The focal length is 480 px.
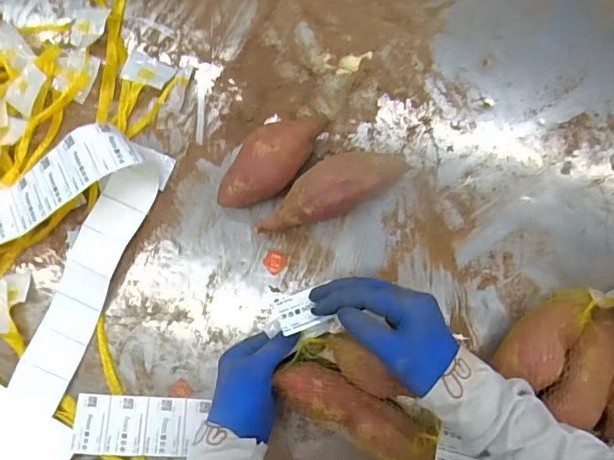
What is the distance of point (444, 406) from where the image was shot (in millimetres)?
379

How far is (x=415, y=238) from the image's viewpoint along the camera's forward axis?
0.53m

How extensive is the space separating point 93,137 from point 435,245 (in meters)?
0.38

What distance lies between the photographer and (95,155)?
0.49 metres

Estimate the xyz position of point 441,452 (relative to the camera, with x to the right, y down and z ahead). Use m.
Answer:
(0.126, 0.209, 0.449)

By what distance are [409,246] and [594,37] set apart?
31.2 centimetres

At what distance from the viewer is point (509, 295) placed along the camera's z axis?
0.51 meters

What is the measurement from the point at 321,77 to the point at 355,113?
0.06 meters

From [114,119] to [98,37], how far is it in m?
0.10

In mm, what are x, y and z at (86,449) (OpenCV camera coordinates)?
(-231, 231, 503)

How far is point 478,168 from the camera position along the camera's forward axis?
53.1 cm

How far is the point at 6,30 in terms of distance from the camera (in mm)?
555

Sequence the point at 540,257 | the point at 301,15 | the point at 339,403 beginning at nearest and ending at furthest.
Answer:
1. the point at 339,403
2. the point at 540,257
3. the point at 301,15

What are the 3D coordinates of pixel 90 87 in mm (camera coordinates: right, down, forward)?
(-257, -170, 569)

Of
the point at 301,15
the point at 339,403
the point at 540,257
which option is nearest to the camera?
the point at 339,403

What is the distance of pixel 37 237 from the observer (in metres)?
0.55

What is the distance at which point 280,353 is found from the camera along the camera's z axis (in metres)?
0.45

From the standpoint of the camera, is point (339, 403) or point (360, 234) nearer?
point (339, 403)

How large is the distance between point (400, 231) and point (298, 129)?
0.517 feet

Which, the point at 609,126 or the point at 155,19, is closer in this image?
the point at 609,126

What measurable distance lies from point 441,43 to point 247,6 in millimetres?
232

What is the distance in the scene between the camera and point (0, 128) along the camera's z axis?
0.55 meters

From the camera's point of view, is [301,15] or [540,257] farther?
[301,15]
